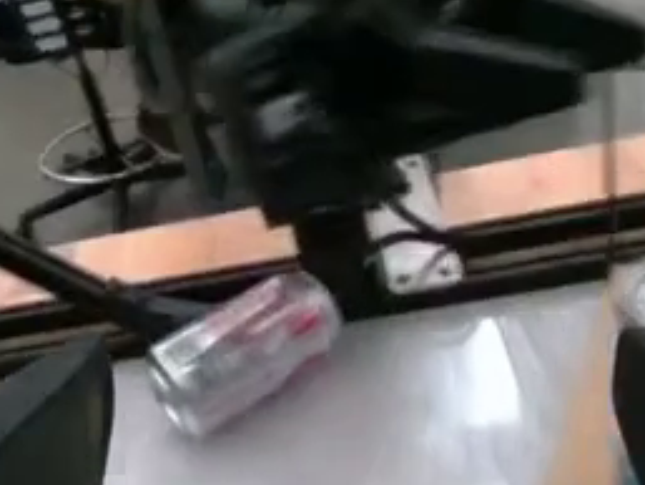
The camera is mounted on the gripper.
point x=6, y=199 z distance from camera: 273 centimetres
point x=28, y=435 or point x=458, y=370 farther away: Point x=458, y=370
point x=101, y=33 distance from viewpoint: 196 centimetres
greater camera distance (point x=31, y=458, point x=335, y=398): Point x=335, y=398
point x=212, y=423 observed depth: 50 centimetres
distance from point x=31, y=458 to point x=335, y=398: 46 centimetres
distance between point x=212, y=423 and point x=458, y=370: 16 centimetres
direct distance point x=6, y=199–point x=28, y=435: 286 centimetres
